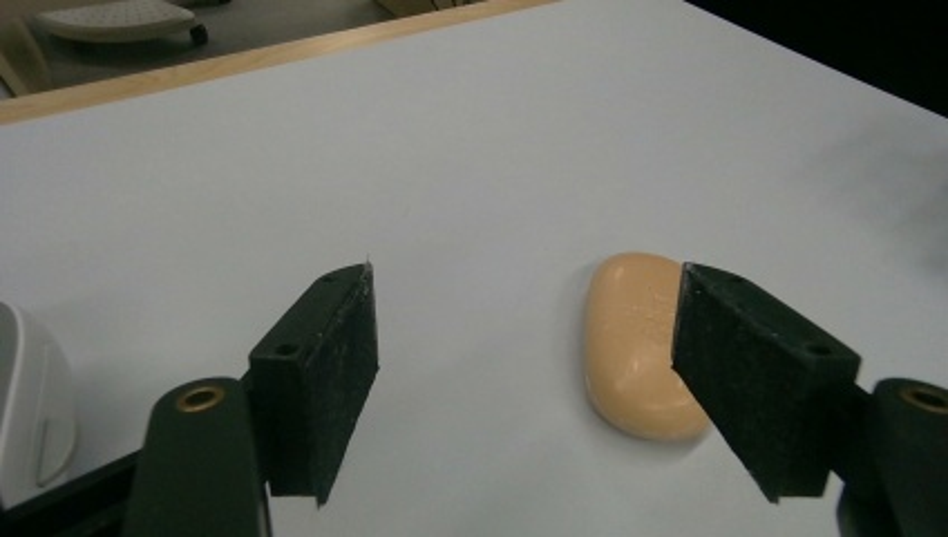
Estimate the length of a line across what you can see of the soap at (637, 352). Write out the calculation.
Actual size ≈ 8.4 cm
Edges: (619, 254), (654, 438)
Size in the image = √((654 - 619)² + (438 - 254)²) = 187 px
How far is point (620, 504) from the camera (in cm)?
17.9
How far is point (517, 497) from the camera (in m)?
0.178
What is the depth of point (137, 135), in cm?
30.3
